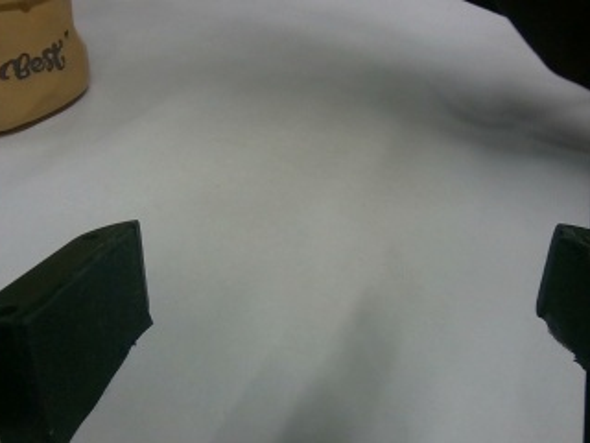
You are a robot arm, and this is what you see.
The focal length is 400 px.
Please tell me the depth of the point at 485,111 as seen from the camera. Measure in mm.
~310 millimeters
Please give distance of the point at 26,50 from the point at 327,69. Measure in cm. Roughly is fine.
~19 centimeters
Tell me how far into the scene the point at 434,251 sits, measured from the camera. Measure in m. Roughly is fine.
~0.20 meters
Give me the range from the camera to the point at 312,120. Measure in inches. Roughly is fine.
~10 inches
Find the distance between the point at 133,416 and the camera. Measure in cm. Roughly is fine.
~13 centimeters
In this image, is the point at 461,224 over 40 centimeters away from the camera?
no
